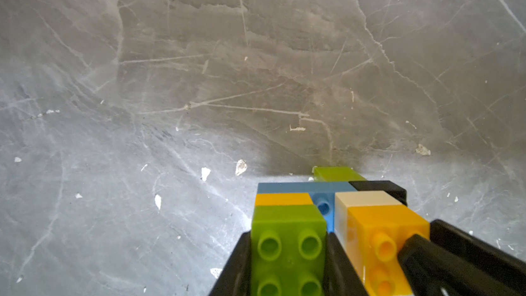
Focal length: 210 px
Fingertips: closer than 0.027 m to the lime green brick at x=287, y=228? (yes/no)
Yes
